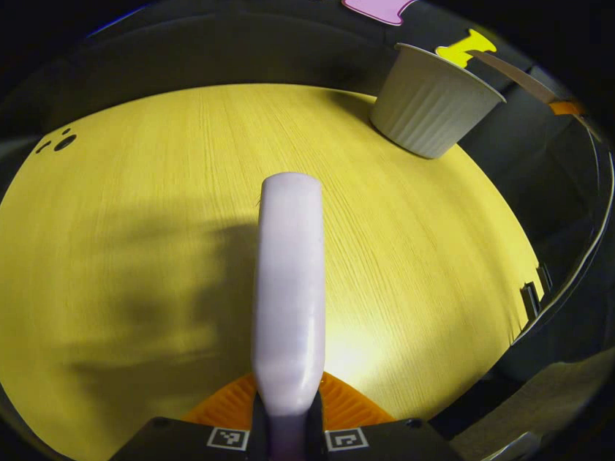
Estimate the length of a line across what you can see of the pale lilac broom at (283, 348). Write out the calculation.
True size ≈ 3.3 cm
Opposite edges: (252, 348), (325, 348)
Apparent size = 325 − 252 = 73 px
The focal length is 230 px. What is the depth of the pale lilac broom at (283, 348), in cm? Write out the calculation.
Distance = focal length × true size / apparent size = 230 × 3.3 / 73 = 10.4 cm
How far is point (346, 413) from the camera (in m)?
0.083
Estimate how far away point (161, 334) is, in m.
0.159
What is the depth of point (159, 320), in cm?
16.2
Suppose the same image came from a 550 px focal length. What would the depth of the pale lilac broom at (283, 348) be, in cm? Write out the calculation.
Distance = focal length × true size / apparent size = 550 × 3.3 / 73 = 24.9 cm
